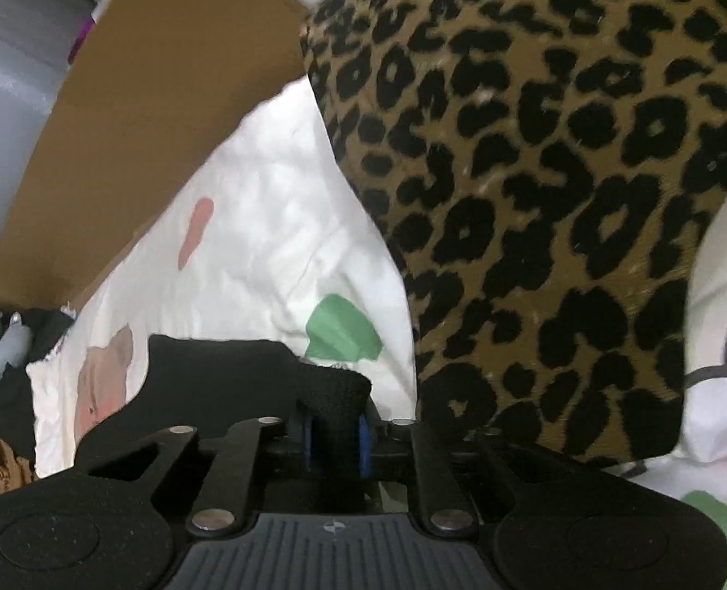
Q1. In this picture, how far from the camera is the surface at [369, 88]?
A1. 0.162 metres.

Q2. Work out how far the brown cardboard box at [139, 127] is from the camera's viewpoint. It may not be in the frame, in which case answer none.
A2. 0.393 metres.

Q3. Along the viewing direction, how far away is the surface at [64, 263]?
A3. 0.623 metres.

Q4. Where in the image do you see the leopard-print plush fabric, and how far from the camera (in m)? It may not be in the frame, in which case answer none.
A4. [548, 198], 0.122 metres

